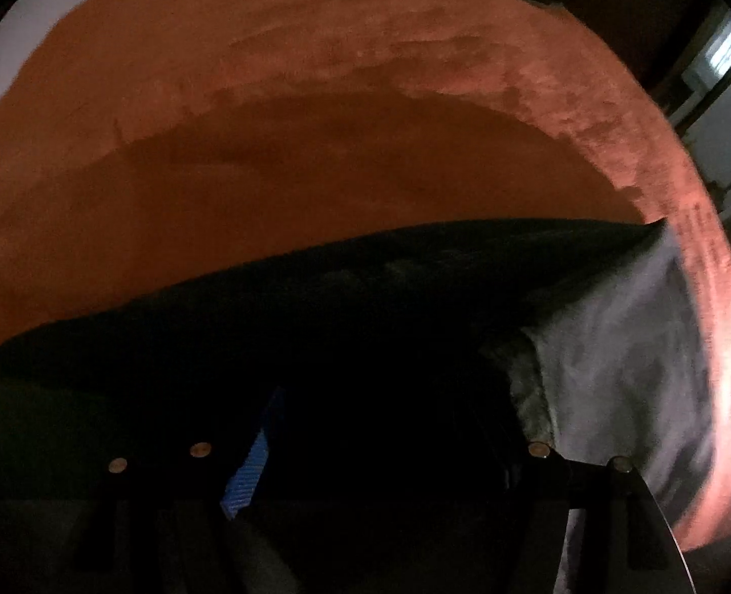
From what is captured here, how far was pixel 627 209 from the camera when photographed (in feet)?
0.66

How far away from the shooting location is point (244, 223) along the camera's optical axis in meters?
0.15

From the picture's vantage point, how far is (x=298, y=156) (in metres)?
0.17

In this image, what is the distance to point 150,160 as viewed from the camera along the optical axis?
157 millimetres

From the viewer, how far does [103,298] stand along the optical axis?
13.0cm

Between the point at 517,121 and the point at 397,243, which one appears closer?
the point at 397,243

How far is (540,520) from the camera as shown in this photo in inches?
1.86

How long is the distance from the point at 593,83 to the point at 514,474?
47.0cm

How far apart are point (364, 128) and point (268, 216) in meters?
0.09

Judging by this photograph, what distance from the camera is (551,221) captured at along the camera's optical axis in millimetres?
171

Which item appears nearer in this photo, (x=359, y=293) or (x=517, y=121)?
(x=359, y=293)

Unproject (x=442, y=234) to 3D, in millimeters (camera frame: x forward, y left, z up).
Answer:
(159, -41, 33)

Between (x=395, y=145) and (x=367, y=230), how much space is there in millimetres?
66

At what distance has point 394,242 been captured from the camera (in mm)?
154

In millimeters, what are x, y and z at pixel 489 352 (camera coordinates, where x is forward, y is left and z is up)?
(139, -60, -27)

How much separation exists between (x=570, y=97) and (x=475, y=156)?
0.673 ft

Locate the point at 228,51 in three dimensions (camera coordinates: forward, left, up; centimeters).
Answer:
(19.7, 12.6, 22.4)

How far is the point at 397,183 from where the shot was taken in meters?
0.17

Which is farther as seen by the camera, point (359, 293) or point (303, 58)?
point (303, 58)

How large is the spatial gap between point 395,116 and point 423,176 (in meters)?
0.06

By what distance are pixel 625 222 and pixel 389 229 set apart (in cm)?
22.0
